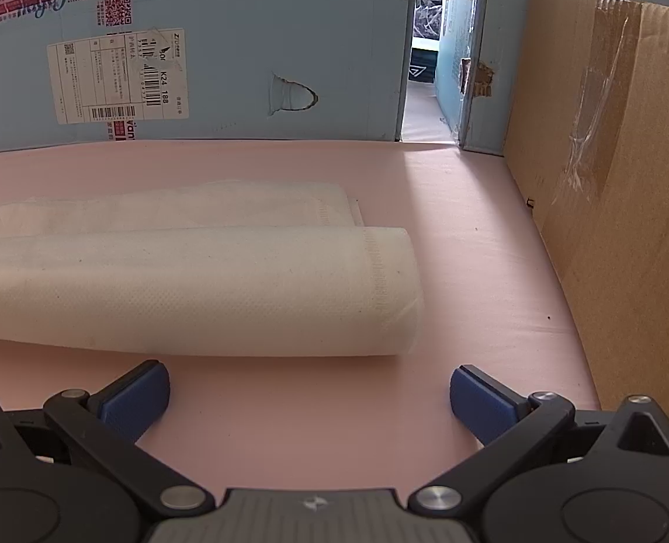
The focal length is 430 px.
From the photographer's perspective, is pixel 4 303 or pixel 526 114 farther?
pixel 526 114

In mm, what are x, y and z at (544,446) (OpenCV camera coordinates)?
(41, 34, 72)

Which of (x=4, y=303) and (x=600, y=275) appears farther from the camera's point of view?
(x=600, y=275)

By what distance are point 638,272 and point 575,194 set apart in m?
0.069

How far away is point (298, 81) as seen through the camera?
0.304 metres

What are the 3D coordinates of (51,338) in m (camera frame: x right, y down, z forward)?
(-0.092, 0.022, 0.120)

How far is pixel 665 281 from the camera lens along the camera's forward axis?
0.362ft

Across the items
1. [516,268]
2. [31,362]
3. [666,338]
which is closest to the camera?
[666,338]

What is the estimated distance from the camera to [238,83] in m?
0.303

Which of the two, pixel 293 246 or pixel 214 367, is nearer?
pixel 293 246

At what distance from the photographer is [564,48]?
195 mm

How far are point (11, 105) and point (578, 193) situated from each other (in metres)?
0.438

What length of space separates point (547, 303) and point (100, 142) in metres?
0.350

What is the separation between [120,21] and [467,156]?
0.966ft

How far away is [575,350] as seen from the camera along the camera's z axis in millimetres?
169

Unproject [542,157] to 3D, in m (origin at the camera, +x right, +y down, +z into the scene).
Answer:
(0.125, -0.068, 0.235)

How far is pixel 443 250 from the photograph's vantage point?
0.223 meters

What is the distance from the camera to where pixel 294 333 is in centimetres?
13.9

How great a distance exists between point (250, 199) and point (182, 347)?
5.46 inches

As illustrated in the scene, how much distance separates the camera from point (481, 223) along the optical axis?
24.8cm

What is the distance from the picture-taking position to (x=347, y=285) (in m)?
0.139

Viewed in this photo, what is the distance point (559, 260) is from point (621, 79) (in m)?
0.097

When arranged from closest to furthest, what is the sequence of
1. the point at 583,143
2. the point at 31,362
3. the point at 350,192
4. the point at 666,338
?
the point at 666,338 → the point at 31,362 → the point at 583,143 → the point at 350,192
